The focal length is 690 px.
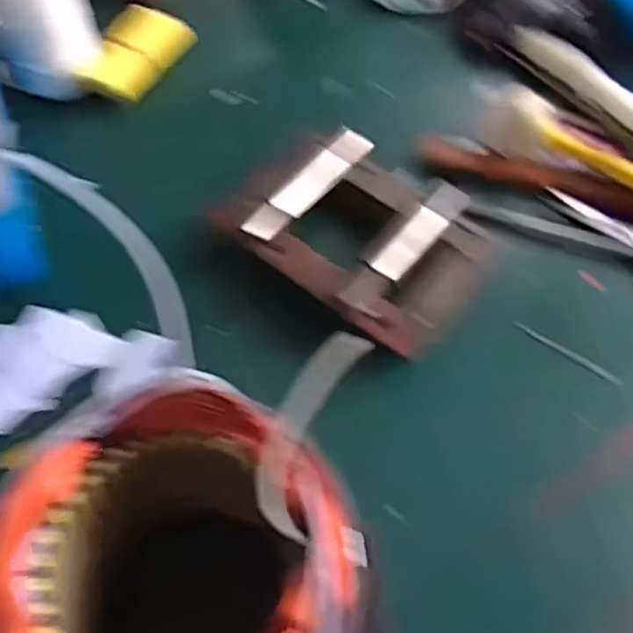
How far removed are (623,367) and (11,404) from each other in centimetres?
43.6

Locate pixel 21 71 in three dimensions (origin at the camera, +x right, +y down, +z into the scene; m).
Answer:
(-0.270, -0.226, 0.608)

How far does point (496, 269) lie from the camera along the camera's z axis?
1.787ft

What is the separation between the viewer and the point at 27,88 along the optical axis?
24.49 inches

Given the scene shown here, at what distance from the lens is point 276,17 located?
29.83 inches

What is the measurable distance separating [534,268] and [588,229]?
2.57 inches

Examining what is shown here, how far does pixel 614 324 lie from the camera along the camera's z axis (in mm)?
535

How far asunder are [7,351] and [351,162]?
0.975 feet

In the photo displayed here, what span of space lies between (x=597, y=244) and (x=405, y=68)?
30.6 cm

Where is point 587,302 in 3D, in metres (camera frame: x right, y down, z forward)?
(0.211, -0.014, 0.547)

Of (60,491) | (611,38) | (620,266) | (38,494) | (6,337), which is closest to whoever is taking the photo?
(38,494)

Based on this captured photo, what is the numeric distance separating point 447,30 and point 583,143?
22.6 centimetres

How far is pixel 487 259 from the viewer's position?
54.1cm

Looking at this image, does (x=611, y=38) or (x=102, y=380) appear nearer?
(x=102, y=380)

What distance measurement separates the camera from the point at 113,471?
0.318m

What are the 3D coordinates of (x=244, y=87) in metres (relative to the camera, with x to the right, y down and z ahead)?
(-0.084, -0.270, 0.782)

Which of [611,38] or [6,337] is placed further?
[611,38]

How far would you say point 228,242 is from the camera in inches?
21.07

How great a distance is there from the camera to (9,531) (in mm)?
270

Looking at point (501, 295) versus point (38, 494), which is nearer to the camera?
point (38, 494)

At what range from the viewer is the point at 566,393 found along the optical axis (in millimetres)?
513

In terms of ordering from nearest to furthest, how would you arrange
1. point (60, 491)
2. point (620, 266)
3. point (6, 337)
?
point (60, 491) → point (6, 337) → point (620, 266)

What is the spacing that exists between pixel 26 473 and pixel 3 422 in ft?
0.725
